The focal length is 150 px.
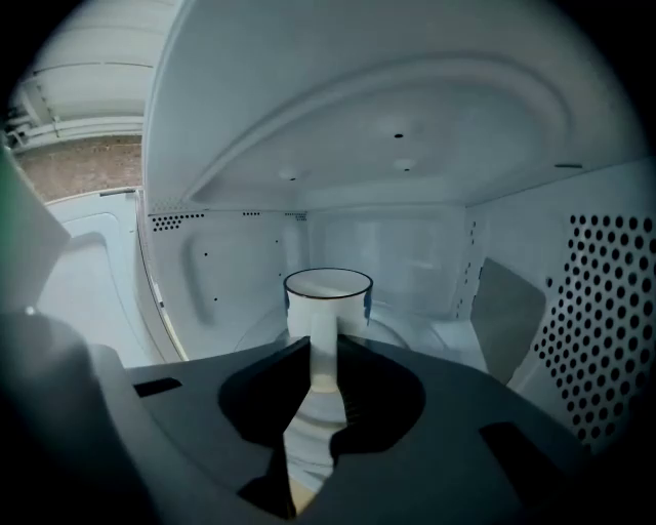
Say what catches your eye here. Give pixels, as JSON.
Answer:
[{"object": "microwave", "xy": [411, 154]}, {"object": "white cup", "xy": [326, 296]}]

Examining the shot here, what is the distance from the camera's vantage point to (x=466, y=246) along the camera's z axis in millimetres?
323
